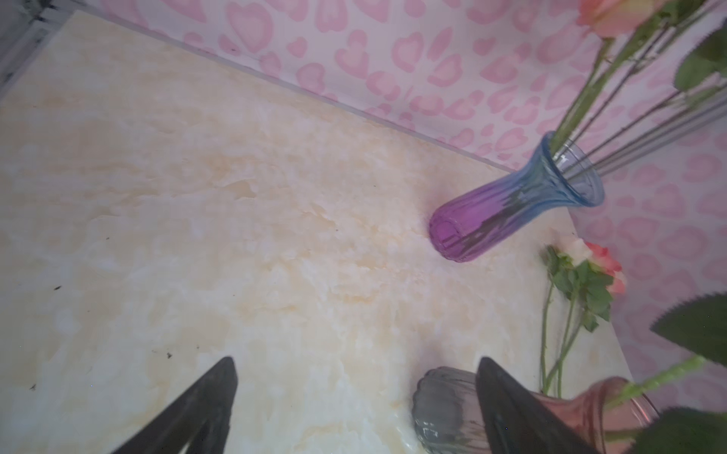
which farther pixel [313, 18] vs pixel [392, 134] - pixel [392, 134]
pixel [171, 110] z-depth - 36.6 cm
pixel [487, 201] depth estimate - 38.6 cm
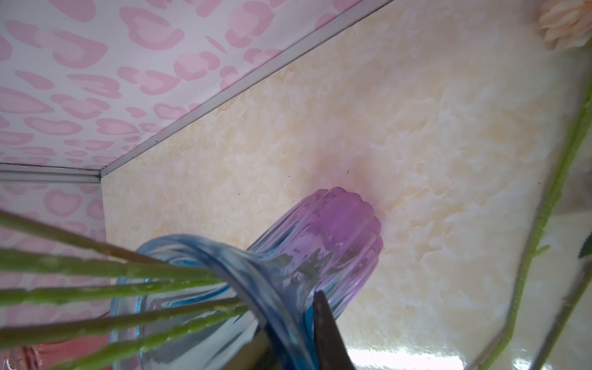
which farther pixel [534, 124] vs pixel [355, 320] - pixel [355, 320]
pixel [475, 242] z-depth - 20.8 cm
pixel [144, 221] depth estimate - 47.7 cm
